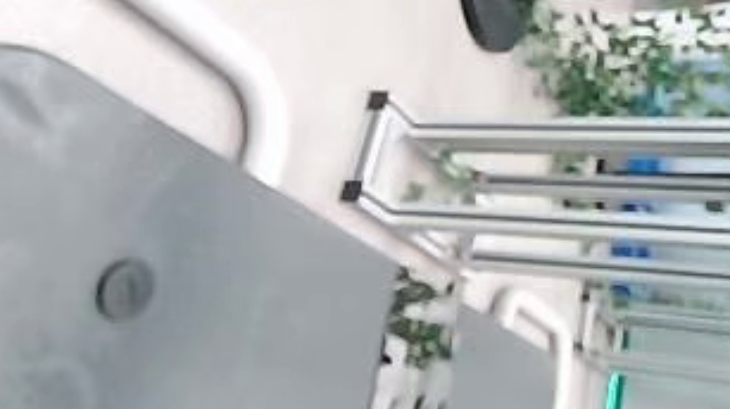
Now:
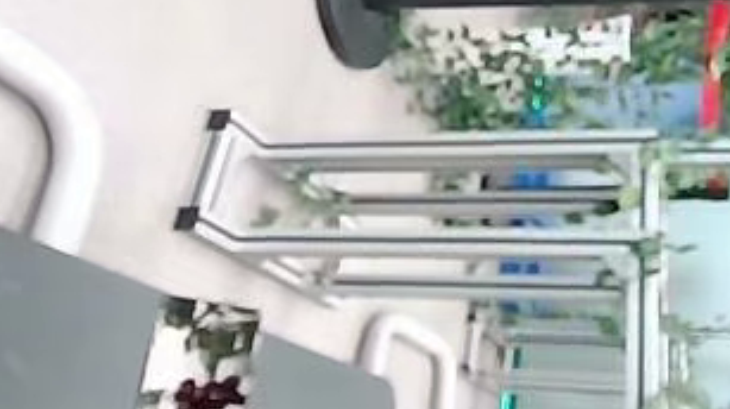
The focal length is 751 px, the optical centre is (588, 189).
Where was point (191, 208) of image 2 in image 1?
[355, 182]
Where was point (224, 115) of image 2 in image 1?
[383, 96]
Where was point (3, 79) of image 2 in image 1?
[210, 62]
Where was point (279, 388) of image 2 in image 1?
[472, 358]
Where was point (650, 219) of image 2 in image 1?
out of view
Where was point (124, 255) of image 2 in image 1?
hidden
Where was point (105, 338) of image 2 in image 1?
[356, 305]
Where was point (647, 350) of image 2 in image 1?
out of view
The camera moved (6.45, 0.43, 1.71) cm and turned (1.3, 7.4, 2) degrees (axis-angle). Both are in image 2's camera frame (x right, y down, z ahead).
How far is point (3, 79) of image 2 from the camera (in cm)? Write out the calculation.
Same point in image 1: (210, 62)
Lens distortion: too large to triangulate
Depth ~ 80.9 cm
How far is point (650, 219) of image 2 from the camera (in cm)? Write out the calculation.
Same point in image 1: out of view, so can't triangulate
Depth ~ 103.7 cm
